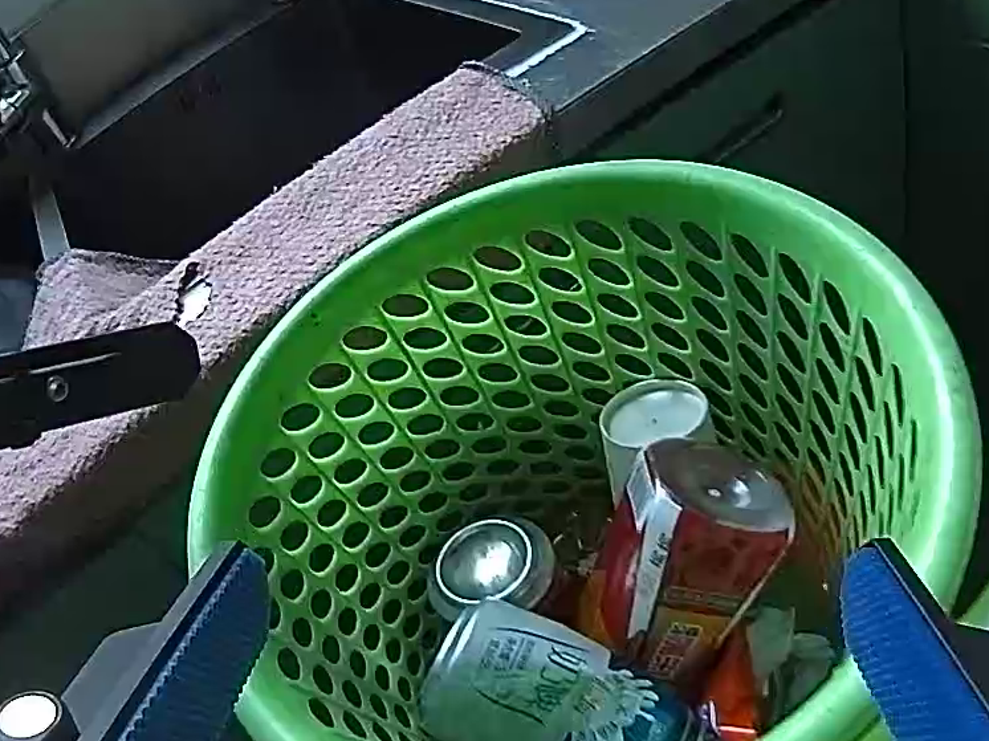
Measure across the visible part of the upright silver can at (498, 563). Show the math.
Actual size ≈ 6.3 cm
Edge pixels: (429, 575), (555, 555)
Size in the image = √((555 - 429)² + (575 - 555)²) = 128 px
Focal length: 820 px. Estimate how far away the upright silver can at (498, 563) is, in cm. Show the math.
Distance = focal length · actual size / size in the image = 820 · 6.3 / 128 = 40.4 cm
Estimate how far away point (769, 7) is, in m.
0.511
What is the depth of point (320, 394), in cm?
34.1
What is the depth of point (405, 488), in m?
0.393
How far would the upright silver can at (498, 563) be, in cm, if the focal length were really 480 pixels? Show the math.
Distance = focal length · actual size / size in the image = 480 · 6.3 / 128 = 23.6 cm
